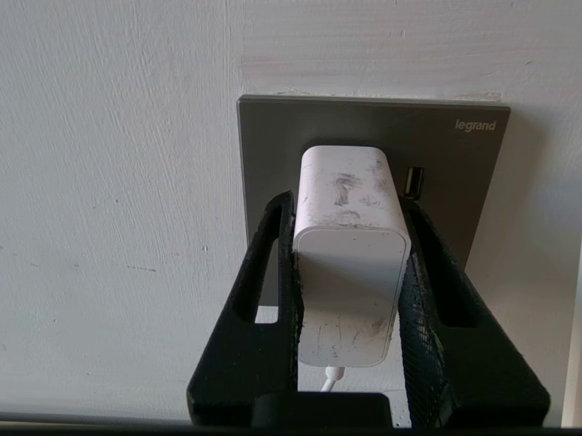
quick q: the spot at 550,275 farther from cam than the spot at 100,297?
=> No
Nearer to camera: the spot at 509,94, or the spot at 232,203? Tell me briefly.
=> The nearer one is the spot at 509,94.
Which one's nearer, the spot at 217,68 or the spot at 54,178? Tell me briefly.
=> The spot at 217,68 is in front.
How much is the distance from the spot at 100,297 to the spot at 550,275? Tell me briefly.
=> Approximately 0.203 meters.
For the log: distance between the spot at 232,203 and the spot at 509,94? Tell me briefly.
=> Somewhere around 0.106 meters.
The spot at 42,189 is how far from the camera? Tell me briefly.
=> 0.164 meters.
